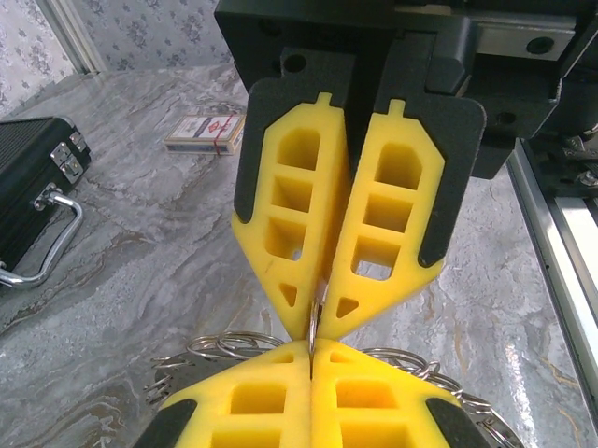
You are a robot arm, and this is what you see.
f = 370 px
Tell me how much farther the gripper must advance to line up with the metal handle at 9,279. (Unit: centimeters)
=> 18.1 cm.
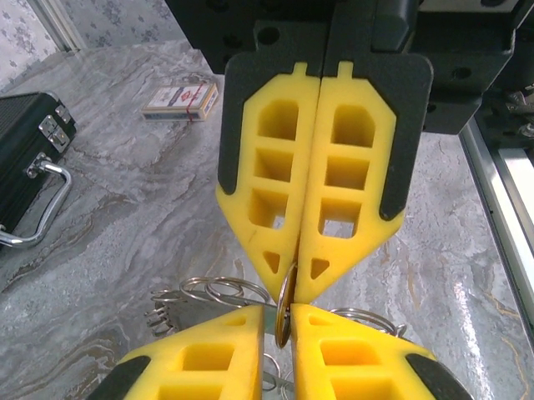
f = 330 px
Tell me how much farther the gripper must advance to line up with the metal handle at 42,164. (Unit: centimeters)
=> 26.9 cm.
